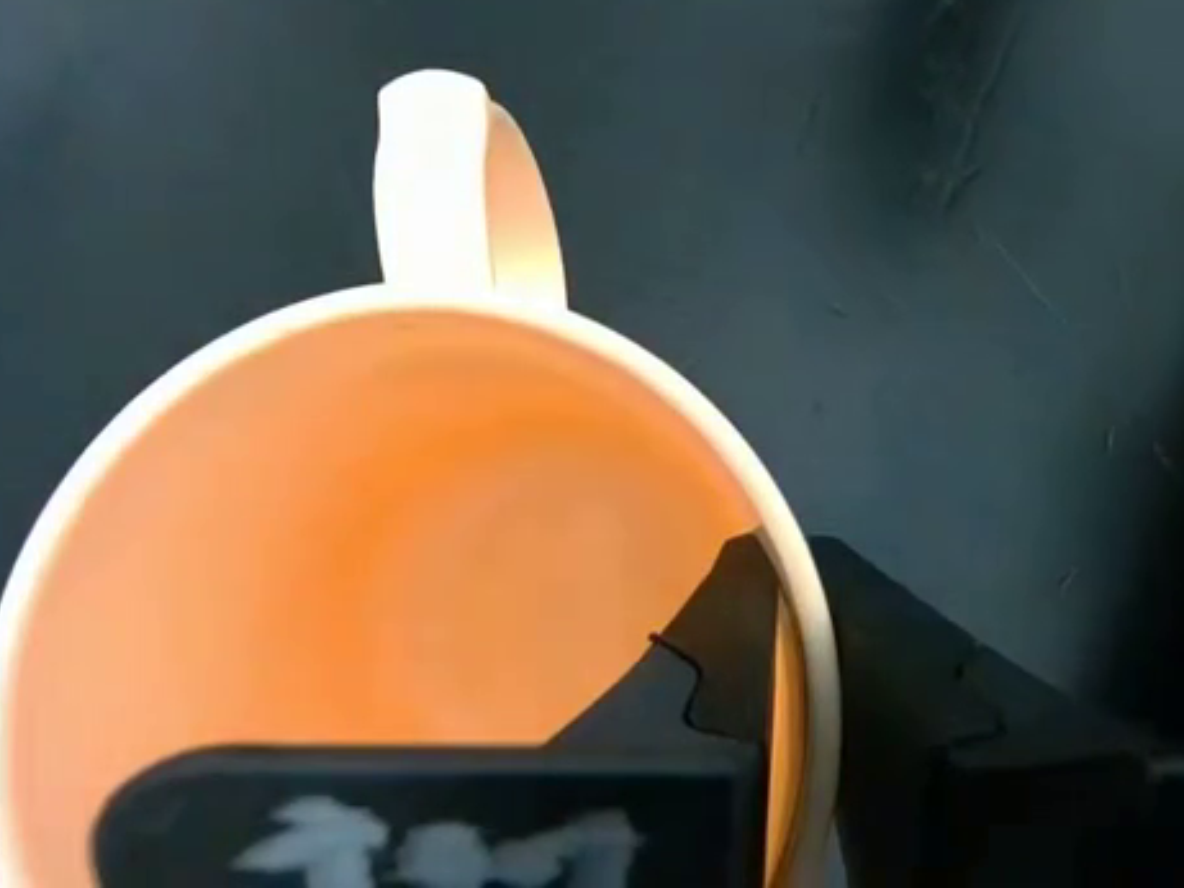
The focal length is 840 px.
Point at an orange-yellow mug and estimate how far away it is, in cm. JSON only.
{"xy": [383, 527], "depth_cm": 13.6}
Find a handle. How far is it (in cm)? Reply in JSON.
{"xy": [463, 211], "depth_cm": 10.9}
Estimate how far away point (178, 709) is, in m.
0.10
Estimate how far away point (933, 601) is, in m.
0.19
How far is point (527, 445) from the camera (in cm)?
13.6
